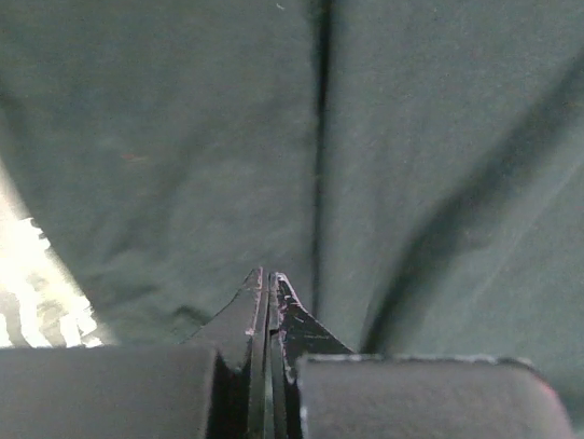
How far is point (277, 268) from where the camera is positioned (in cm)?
22.8

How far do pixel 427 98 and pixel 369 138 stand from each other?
0.109 feet

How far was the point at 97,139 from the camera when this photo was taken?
0.187 metres

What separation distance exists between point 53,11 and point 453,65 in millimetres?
177

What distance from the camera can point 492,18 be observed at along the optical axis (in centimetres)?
19.6

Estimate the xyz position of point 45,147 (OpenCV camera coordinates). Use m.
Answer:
(-0.111, -0.033, 0.185)

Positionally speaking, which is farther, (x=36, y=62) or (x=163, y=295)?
(x=163, y=295)

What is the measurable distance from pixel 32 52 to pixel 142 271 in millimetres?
111

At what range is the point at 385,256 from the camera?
0.235 metres

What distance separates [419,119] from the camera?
209mm

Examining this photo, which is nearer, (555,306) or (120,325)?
(120,325)

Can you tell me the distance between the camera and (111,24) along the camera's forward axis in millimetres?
173

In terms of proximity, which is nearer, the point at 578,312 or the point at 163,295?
the point at 163,295

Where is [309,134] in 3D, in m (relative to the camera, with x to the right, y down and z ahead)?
(0.008, -0.041, 0.204)

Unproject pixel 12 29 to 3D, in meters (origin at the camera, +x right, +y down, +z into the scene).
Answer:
(-0.114, -0.078, 0.167)

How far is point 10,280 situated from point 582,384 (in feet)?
1.230

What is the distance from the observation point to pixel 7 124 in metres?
0.180

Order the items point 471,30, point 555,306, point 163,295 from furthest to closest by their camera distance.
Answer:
point 555,306, point 163,295, point 471,30

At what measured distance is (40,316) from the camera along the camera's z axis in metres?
0.220

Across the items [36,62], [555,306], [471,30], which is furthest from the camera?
[555,306]

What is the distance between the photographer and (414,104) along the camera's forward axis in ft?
0.676

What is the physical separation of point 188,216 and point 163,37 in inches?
3.24

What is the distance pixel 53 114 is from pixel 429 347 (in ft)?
0.803
